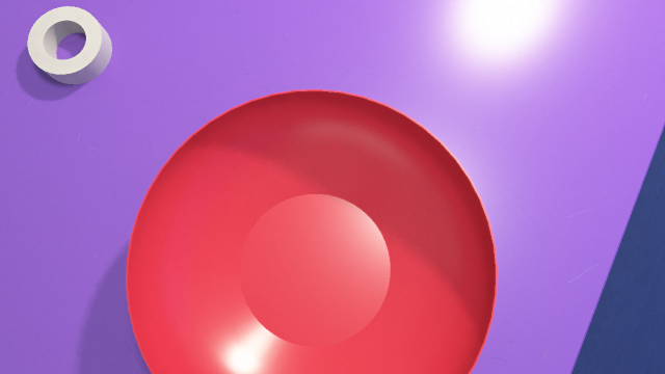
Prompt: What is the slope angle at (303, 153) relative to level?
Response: roughly 31 degrees

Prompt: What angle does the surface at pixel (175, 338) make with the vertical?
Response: roughly 42 degrees

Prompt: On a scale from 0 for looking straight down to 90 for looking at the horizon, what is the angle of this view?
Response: roughly 11 degrees

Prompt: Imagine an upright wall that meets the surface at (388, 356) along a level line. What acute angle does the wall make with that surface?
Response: roughly 59 degrees

